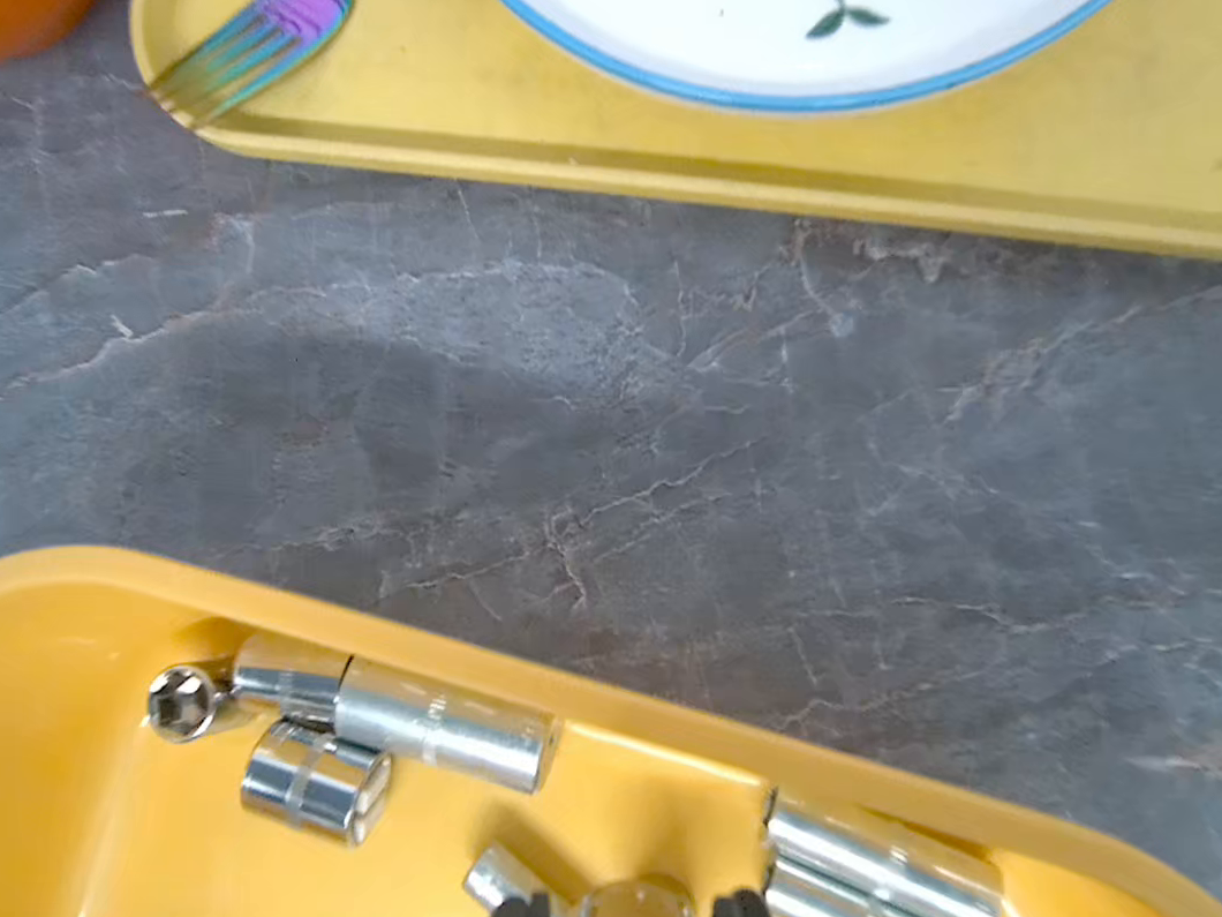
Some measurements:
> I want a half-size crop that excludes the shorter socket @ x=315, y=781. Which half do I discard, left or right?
Left.
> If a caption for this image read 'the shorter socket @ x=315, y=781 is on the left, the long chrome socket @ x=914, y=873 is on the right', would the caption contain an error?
No.
